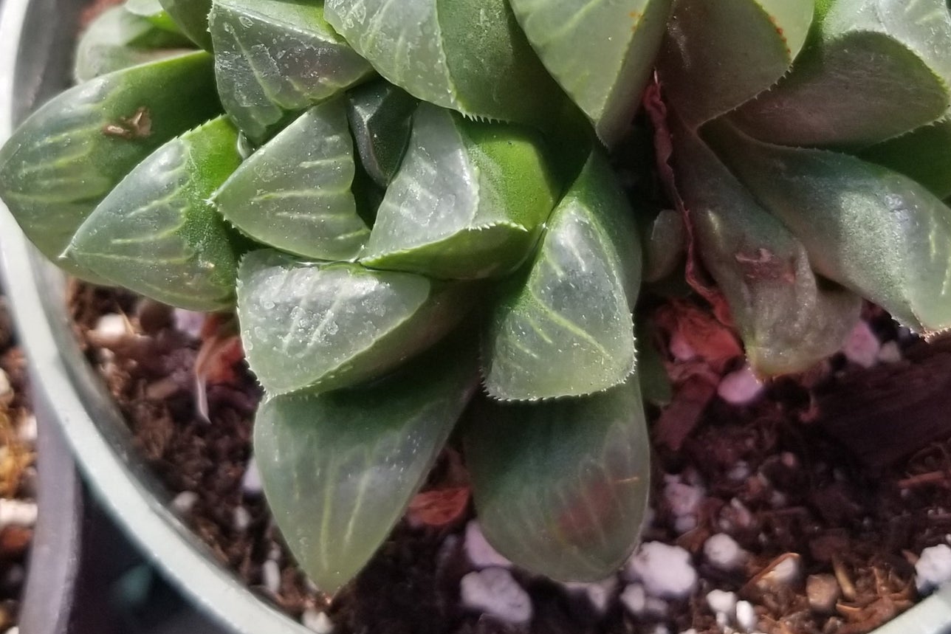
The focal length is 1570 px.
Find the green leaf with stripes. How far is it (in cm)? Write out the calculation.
Pixel: (568, 299)
Edge pixels: (530, 399), (616, 180)
Size in pixels = √((616 - 530)² + (399 - 180)²) = 235 px
True size ≈ 1.6 cm
Distance from the camera = focal length × true size / size in pixels = 1570 × 1.6 / 235 = 10.7 cm
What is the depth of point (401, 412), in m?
0.11
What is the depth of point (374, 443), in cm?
11.1
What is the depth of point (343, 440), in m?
0.11
